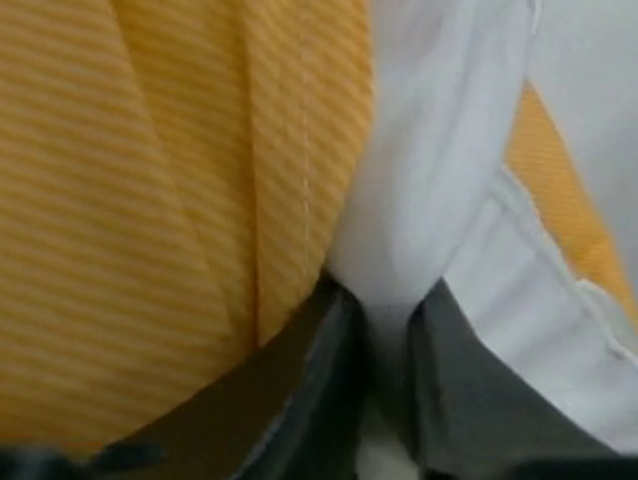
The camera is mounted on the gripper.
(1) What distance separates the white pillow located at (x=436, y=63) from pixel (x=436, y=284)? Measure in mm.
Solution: It comes to 34 millimeters.
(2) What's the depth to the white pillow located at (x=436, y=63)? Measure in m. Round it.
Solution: The camera is 0.13 meters from the white pillow located at (x=436, y=63).
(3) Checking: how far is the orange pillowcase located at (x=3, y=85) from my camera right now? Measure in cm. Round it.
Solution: Roughly 13 centimeters.
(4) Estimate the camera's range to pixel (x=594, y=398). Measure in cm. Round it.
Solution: It's 16 centimeters away.
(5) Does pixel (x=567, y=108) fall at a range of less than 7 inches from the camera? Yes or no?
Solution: no
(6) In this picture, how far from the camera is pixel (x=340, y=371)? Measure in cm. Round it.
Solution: About 11 centimeters from the camera.
